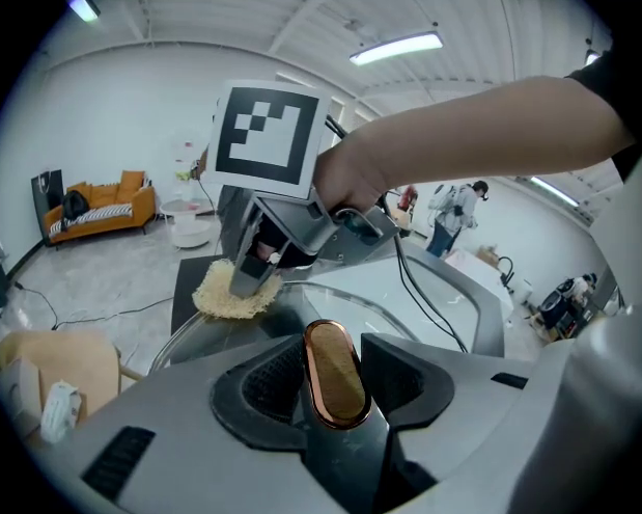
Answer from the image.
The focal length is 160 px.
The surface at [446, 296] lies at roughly 34.5 centimetres from the camera.
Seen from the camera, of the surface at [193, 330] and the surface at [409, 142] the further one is the surface at [193, 330].
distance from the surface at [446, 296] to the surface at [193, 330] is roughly 52.1 centimetres
